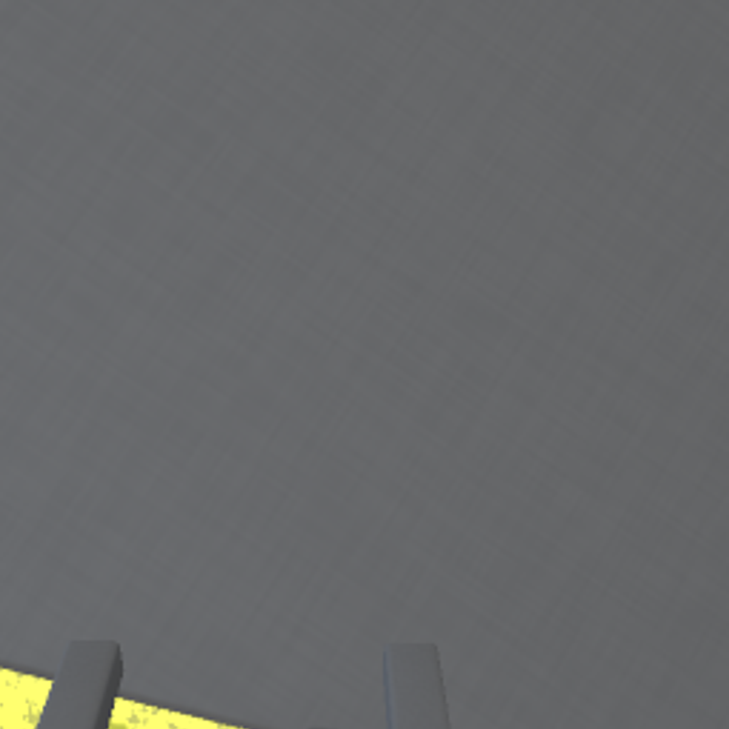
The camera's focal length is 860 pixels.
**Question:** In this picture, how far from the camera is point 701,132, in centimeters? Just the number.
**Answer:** 24.4

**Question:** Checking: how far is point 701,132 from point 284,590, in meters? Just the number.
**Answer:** 0.163

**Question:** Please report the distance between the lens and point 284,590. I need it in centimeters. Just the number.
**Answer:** 19.5

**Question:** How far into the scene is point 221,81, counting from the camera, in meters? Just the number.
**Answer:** 0.225

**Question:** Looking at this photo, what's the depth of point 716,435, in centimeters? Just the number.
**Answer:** 22.3

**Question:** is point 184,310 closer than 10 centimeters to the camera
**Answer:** nope

